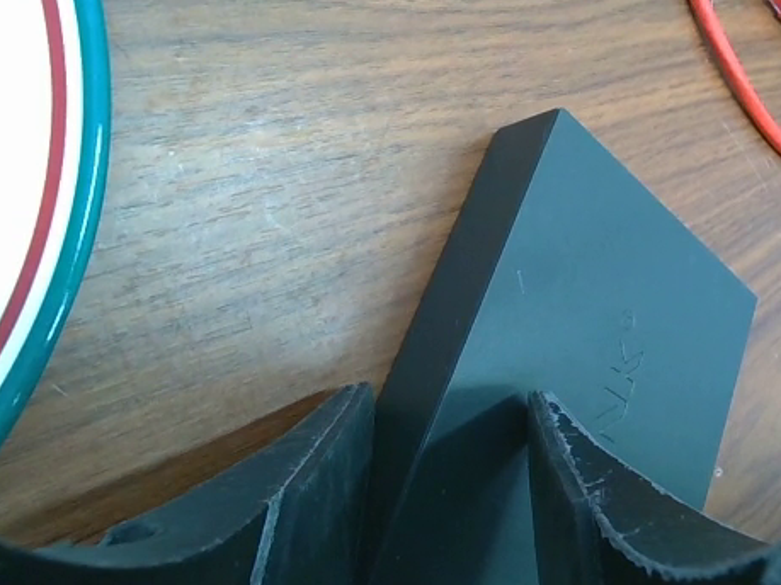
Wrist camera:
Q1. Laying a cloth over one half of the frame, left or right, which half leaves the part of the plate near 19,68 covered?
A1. left

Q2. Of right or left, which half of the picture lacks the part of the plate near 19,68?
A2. right

